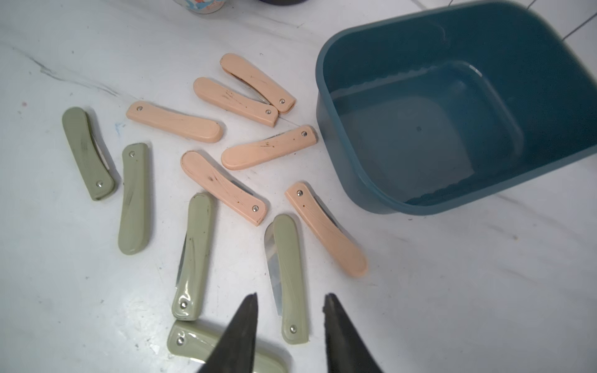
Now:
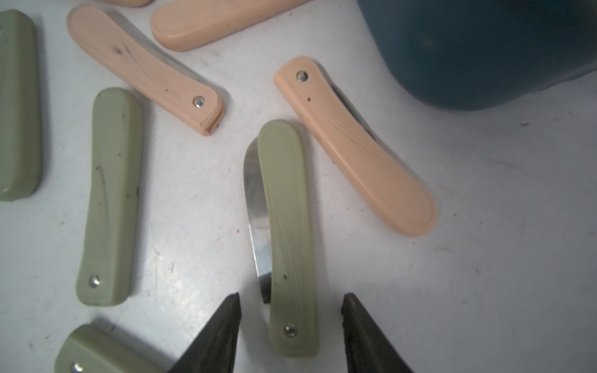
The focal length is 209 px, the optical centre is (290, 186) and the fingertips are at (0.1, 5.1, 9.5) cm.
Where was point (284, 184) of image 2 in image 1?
[289, 249]
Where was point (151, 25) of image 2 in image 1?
[221, 157]
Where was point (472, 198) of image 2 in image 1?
[386, 257]
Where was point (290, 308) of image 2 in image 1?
[293, 317]
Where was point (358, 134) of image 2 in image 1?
[329, 225]
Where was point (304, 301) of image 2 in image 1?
[300, 313]
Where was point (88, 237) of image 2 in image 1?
[182, 279]
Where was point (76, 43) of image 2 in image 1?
[185, 172]
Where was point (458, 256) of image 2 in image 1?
[380, 288]
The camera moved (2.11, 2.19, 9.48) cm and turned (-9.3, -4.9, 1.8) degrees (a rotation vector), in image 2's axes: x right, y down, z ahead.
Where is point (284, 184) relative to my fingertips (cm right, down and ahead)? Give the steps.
In image 1: (289, 249)
Lens distortion: small, but non-square pixels can throw off triangulation
Depth ≈ 9.6 cm
Right of the camera = (x - centre x) * depth / focal length = (284 - 290) * 9.6 / 209 = -0.3 cm
Down from the camera = (y - centre y) * depth / focal length = (184 - 186) * 9.6 / 209 = -0.1 cm
Offset = (right, down, depth) - fingertips = (-0.3, -0.1, 9.6) - (0.1, 5.1, 9.5) = (-0.4, -5.2, 0.1) cm
Would the fingertips close on that exact spot? no
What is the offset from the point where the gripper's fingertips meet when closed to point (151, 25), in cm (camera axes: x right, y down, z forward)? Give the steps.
In image 1: (221, 157)
Lens distortion: small
Corrected for the turn = (221, 157) rotated by (9.3, 4.9, -1.8) degrees = (237, 124)
Parallax in y = 124 - 25 = 99 px
Pixels from centre = 124 - 186 = -62 px
Depth = (focal length * move down - pixels from centre * move ahead) / parallax = (209 * 2.19 - (-62) * 9.48) / 99 = (457.71 - (-587.76)) / 99 = 1045.47 / 99 = 10.6 cm
Right of the camera ≈ -7.1 cm
Down from the camera ≈ -7.7 cm
Offset = (right, down, depth) - fingertips = (-7.1, -7.7, 10.6) - (0.1, 5.1, 9.5) = (-7.2, -12.8, 1.1) cm
Would the fingertips close on that exact spot? no
